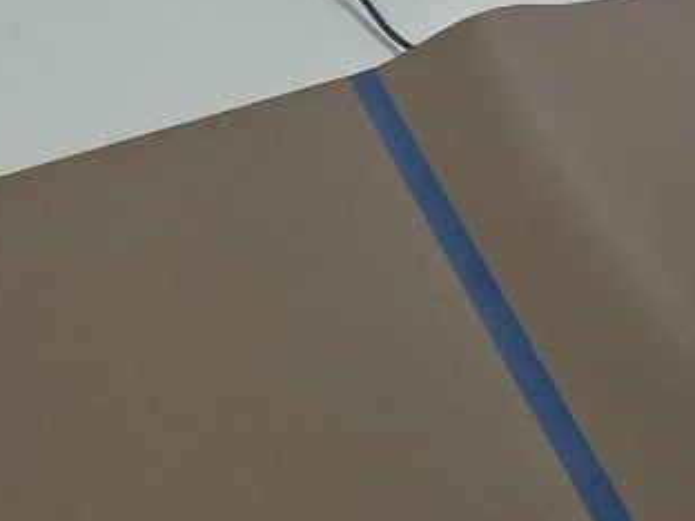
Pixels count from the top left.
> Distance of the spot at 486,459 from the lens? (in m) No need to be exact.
0.29
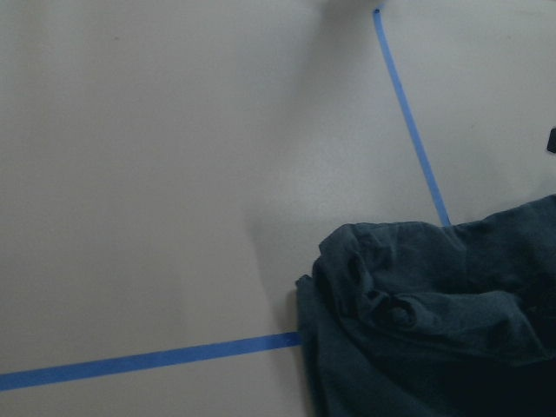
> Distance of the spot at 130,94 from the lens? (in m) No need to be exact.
0.40
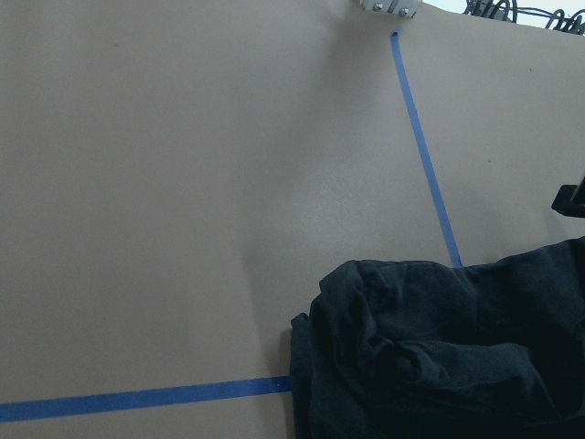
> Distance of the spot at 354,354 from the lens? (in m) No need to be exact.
0.28
